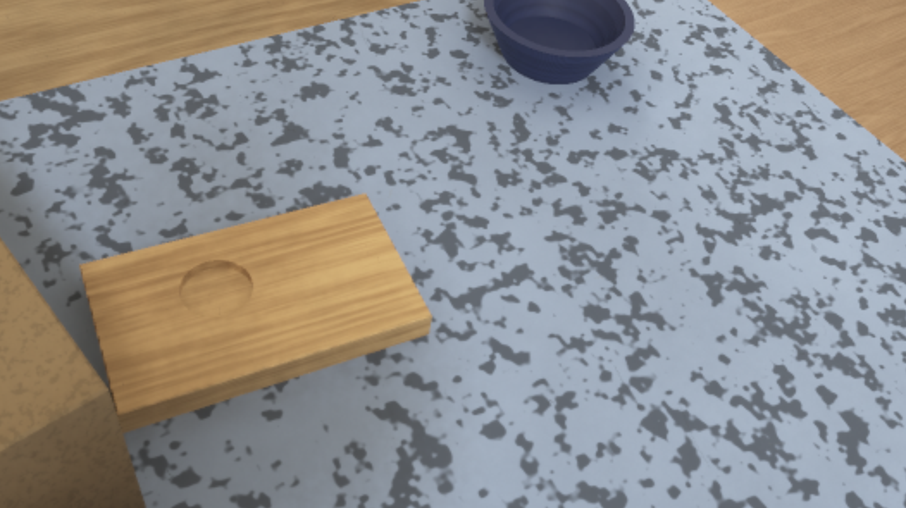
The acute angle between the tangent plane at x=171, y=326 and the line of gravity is 90°.
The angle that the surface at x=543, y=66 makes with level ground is 64°.
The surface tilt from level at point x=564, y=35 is 0°.
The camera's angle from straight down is 41°.
